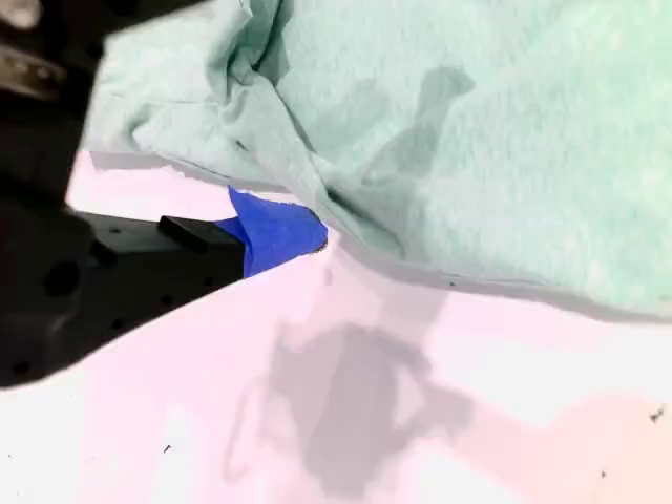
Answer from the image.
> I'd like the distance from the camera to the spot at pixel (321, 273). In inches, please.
7
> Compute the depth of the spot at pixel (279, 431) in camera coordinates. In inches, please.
6
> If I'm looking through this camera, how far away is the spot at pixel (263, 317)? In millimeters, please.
175
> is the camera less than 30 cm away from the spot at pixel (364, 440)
Yes
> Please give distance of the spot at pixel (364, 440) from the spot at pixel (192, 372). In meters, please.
0.08
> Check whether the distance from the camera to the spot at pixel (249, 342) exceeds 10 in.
No
